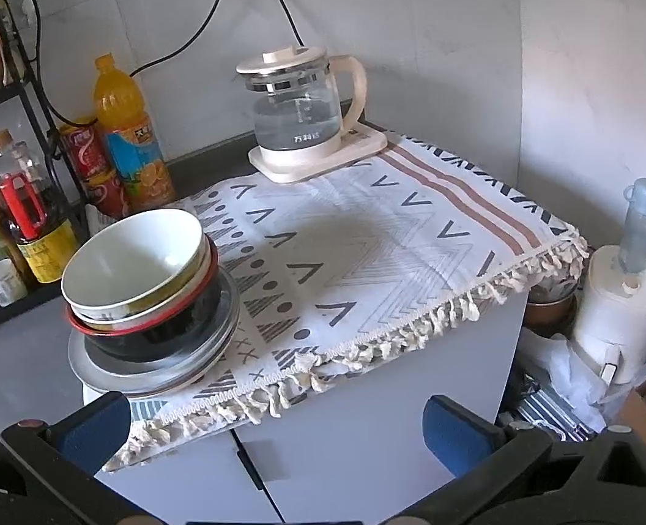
**Question:** Judging from the image, how far is the white bowl at pixel x=134, y=266 from the white appliance at pixel x=623, y=300? Tell me briefly.
**Answer:** approx 85.1 centimeters

**Question:** Range to the patterned cloth at pixel x=354, y=263? Tell me briefly.
**Answer:** Maybe 54.6 centimeters.

**Question:** What's the camera's distance to the grey plate at pixel x=115, y=373? Tell me briefly.
**Answer:** The depth is 39.3 centimeters.

**Question:** Work out how far the point at x=145, y=376 is from the camera's viewpoint. Tell me briefly.
**Answer:** 38.9 centimeters or so.

**Question:** Need depth of the white appliance at pixel x=623, y=300 from the camera. Tell me briefly.
**Answer:** About 75.3 centimeters.

